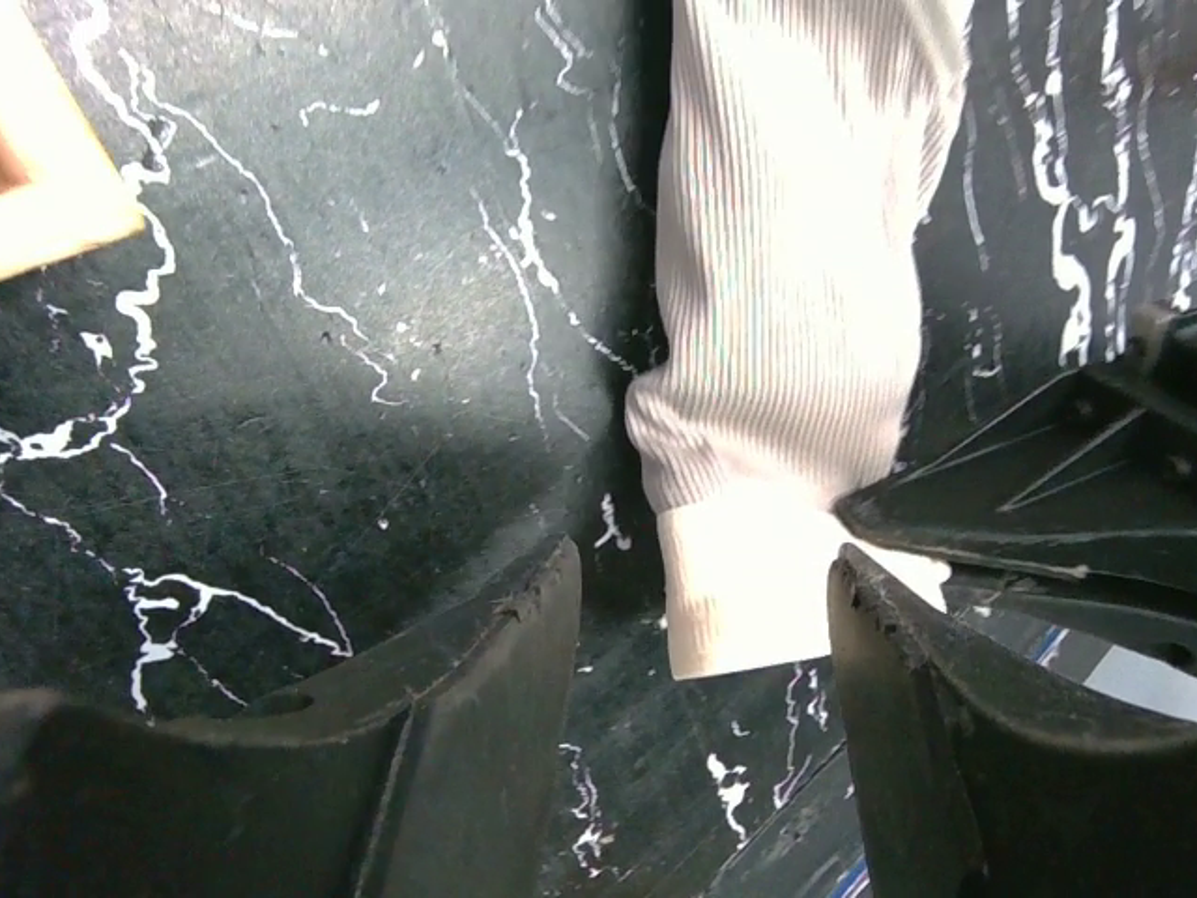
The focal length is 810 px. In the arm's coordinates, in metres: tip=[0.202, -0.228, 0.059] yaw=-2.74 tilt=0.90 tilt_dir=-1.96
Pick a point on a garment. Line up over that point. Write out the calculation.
Garment: pixel (818, 83)
Going straight down, the gripper lands at: (566, 491)
Gap right in the image ≈ 0.051 m
Gap up in the image ≈ 0.087 m
Image right, in the arm's axes = (cos(yaw), sin(yaw)) = (cos(-2.74), sin(-2.74)) = (-0.920, -0.391)
Image up, in the arm's axes = (-sin(yaw), cos(yaw)) = (0.391, -0.920)
Move = gap right × image right + gap up × image up = 0.051 × (-0.920, -0.391) + 0.087 × (0.391, -0.920) = (-0.013, -0.100) m
Goal = tip + move = (0.202, -0.228) + (-0.013, -0.100) = (0.189, -0.328) m
Distance to move = √((-0.013)² + (-0.100)²) = 0.101 m
Lined up before moving (within 0.02 m)? 0.101 ≥ 0.02, so no
